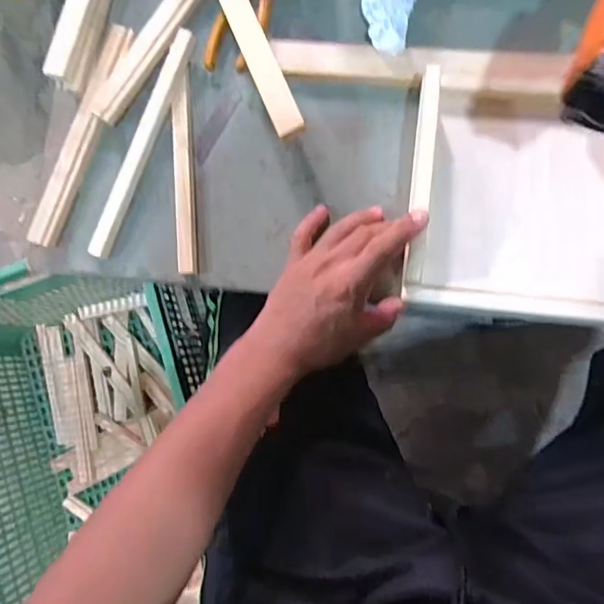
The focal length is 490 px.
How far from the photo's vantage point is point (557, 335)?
0.848 meters

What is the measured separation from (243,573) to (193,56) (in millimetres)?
472

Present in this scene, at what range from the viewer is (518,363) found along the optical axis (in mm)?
872

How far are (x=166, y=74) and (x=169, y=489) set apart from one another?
37.2 centimetres

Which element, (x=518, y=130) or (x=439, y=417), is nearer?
(x=518, y=130)

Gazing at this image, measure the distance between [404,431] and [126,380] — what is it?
521mm

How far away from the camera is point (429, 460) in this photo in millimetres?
874

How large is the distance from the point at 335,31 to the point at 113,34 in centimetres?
22.0

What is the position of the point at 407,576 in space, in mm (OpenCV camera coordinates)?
(84, 216, 386)

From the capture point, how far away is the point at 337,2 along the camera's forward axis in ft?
1.579

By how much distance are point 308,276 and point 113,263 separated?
0.200 metres

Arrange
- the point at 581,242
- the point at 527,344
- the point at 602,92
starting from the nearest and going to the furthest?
1. the point at 602,92
2. the point at 581,242
3. the point at 527,344

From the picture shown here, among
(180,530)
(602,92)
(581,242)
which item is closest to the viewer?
(602,92)

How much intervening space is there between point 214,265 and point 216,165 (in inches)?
3.88

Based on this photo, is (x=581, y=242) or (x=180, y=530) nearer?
(x=180, y=530)

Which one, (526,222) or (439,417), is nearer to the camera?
(526,222)

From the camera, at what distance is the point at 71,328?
3.134 feet

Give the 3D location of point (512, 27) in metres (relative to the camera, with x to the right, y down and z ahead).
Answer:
(0.198, -0.258, 0.454)

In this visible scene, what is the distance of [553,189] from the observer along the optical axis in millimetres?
431

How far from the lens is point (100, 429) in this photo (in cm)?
93.1

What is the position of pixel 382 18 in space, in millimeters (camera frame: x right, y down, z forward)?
(74, -259, 447)

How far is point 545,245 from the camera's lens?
0.429 meters

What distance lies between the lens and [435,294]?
0.434 m
